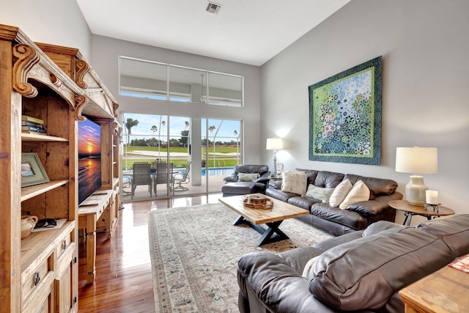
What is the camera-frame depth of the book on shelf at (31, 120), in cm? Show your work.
Edge pixels: (21, 117), (44, 122)
True size across the view ≈ 14.7 cm
Size in the image = √((44 − 21)² + (122 − 117)²) = 24 px
Focal length ≈ 200 px
Depth = focal length × true size ÷ size in the image = 200 × 14.7 ÷ 24 = 122.5 cm
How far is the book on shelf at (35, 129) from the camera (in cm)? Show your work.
Edge pixels: (21, 128), (46, 130)
True size across the view ≈ 15.9 cm
Size in the image = √((46 − 21)² + (130 − 128)²) = 25 px
Depth = focal length × true size ÷ size in the image = 200 × 15.9 ÷ 25 = 127.2 cm
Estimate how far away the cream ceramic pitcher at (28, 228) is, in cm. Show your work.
Edge pixels: (24, 216), (24, 238)
True size across the view ≈ 13.0 cm
Size in the image = 238 − 216 = 22 px
Depth = focal length × true size ÷ size in the image = 200 × 13.0 ÷ 22 = 118.2 cm
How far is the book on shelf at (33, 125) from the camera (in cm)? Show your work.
Edge pixels: (21, 123), (44, 126)
True size across the view ≈ 14.6 cm
Size in the image = √((44 − 21)² + (126 − 123)²) = 23 px
Depth = focal length × true size ÷ size in the image = 200 × 14.6 ÷ 23 = 127.0 cm
